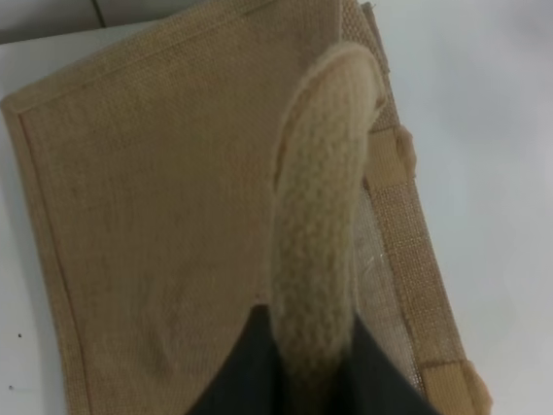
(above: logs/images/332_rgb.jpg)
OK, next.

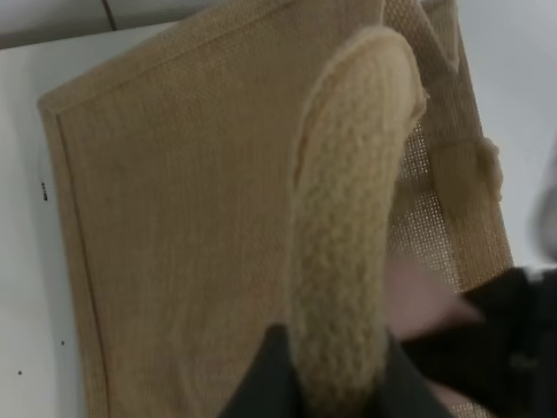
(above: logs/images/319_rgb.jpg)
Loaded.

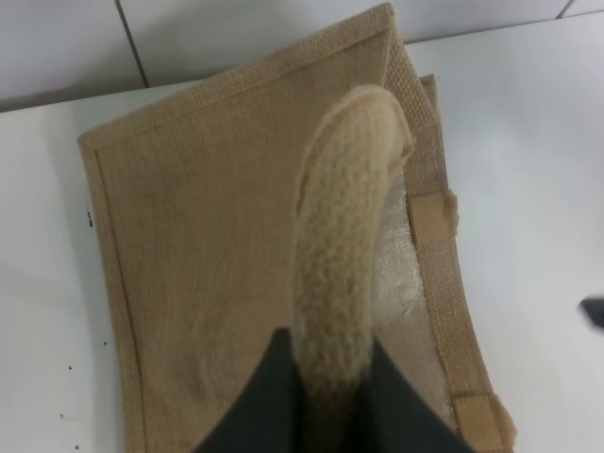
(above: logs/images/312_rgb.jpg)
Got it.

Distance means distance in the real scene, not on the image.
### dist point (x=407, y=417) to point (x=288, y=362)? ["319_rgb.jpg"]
22 mm

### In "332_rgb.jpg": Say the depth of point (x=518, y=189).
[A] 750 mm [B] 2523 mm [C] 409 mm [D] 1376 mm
[C]

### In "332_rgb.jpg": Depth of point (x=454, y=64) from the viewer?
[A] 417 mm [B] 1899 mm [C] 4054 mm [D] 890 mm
[A]

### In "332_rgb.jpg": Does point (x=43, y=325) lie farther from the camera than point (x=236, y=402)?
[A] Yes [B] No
[A]

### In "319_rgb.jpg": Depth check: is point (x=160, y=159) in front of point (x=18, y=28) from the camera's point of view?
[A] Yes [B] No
[A]

